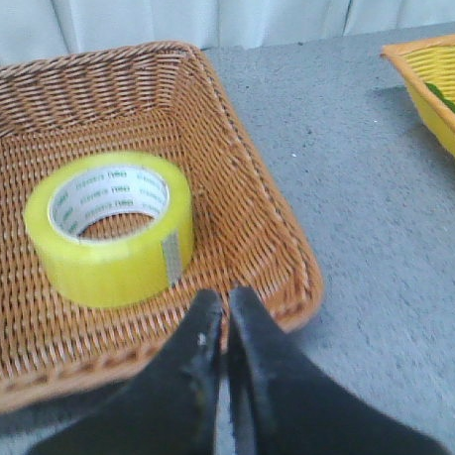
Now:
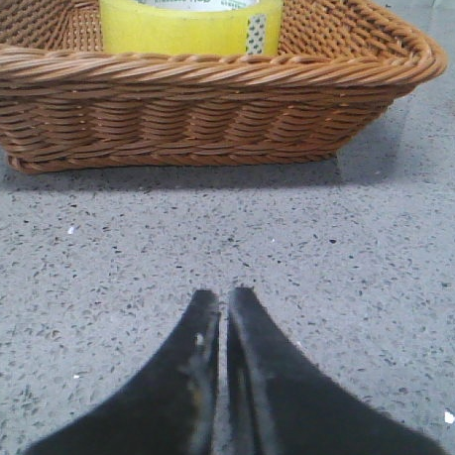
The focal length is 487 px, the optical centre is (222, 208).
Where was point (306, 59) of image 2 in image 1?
hidden
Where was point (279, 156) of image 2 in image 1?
hidden
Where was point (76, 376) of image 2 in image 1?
out of view
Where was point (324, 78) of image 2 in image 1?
hidden
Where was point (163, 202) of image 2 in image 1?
hidden
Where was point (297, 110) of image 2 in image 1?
hidden
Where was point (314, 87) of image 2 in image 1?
hidden
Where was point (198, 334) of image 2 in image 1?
on the gripper
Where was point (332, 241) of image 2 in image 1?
hidden
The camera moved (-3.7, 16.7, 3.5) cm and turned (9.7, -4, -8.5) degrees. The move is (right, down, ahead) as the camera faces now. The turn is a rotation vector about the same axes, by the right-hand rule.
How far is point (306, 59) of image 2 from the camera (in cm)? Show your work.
Match in image 1: hidden, so can't triangulate
Estimated depth ≈ 20.6 cm
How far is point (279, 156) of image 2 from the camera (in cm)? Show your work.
Match in image 1: hidden, so can't triangulate
Estimated depth ≈ 25.7 cm
